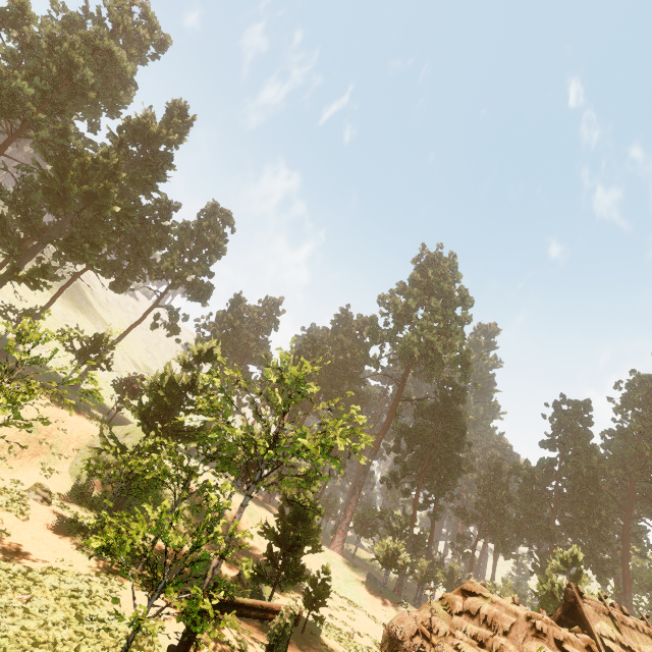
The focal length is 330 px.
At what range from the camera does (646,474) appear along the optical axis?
49531 mm

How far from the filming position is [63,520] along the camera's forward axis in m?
17.8

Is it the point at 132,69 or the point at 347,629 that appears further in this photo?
the point at 132,69

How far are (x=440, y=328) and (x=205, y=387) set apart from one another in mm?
38963

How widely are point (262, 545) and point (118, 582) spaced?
23537mm

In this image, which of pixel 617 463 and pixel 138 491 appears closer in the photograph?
pixel 138 491

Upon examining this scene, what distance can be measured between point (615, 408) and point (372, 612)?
48.8 m

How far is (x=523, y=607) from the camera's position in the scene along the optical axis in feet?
44.3

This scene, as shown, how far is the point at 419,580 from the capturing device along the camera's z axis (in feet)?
132

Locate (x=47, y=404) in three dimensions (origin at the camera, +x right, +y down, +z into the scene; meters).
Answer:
(-21.67, 6.14, 25.36)

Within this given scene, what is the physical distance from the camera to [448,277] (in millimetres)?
59094

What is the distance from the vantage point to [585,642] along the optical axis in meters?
11.4

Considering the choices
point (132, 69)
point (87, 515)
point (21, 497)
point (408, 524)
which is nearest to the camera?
point (21, 497)

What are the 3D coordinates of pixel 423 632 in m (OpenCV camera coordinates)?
(3.52, 11.08, 11.80)

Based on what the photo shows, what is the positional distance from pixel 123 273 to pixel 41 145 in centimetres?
1303

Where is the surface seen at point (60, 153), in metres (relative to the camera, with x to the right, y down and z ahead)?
(-24.22, -15.76, 29.75)

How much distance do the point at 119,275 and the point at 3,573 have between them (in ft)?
105

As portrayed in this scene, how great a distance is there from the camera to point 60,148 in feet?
98.3

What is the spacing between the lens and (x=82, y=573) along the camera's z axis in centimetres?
1421

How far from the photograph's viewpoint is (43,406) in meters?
25.0

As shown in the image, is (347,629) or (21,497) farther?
(347,629)

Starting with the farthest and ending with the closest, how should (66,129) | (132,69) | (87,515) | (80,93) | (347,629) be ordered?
(132,69) > (80,93) > (66,129) > (347,629) > (87,515)

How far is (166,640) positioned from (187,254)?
3976cm
